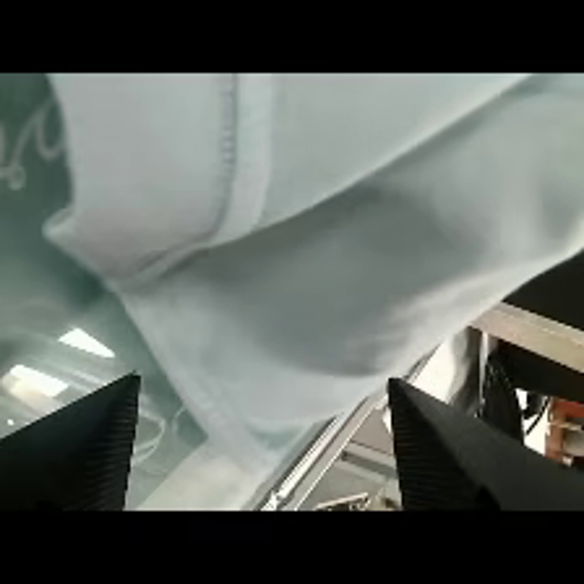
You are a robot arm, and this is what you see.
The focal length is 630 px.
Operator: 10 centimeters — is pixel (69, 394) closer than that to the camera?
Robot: No.
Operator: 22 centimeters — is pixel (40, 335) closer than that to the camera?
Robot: Yes.
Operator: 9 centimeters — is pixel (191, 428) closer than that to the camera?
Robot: No.
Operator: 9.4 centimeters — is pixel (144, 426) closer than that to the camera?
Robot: No.
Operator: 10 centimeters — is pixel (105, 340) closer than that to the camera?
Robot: No.
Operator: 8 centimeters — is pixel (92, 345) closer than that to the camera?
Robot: No.
